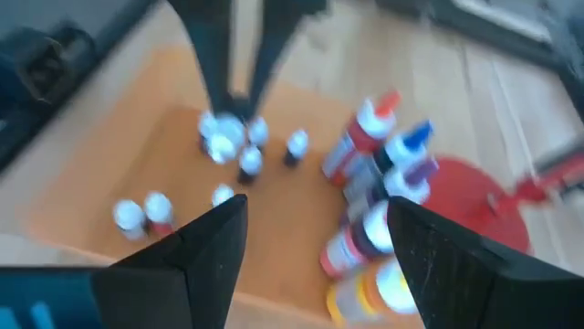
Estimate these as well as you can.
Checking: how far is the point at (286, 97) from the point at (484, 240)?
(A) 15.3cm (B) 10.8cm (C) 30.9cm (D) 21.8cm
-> (C) 30.9cm
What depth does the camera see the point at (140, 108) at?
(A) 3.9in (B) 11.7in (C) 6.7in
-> (B) 11.7in
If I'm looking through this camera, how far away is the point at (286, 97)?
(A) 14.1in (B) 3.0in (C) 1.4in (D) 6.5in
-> (A) 14.1in
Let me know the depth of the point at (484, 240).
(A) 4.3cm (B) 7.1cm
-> (B) 7.1cm
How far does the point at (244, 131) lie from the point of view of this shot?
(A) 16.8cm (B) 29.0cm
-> (A) 16.8cm
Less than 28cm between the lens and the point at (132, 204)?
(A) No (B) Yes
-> (B) Yes
